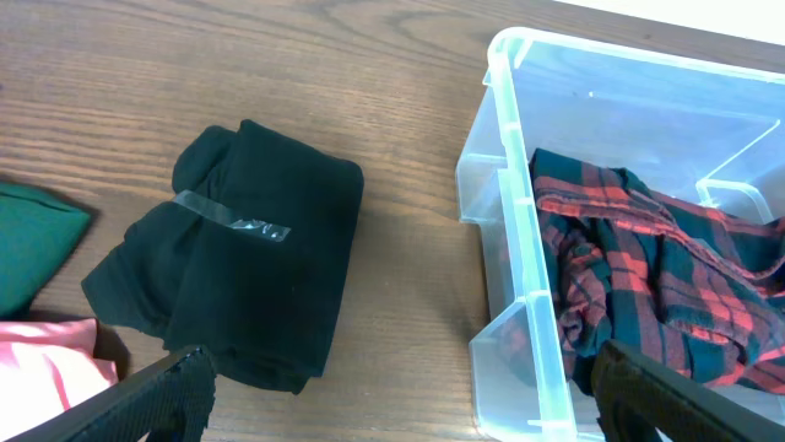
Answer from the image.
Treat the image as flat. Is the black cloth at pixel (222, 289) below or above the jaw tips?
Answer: The black cloth at pixel (222, 289) appears above the jaw tips in the image.
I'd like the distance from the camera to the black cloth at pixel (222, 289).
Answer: About 24.3 centimetres.
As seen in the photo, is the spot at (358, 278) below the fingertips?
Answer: No.
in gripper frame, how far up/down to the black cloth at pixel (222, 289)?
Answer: You'd move 7.2 centimetres down.
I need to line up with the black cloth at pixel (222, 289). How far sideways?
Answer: Something like 10.5 centimetres to the left.
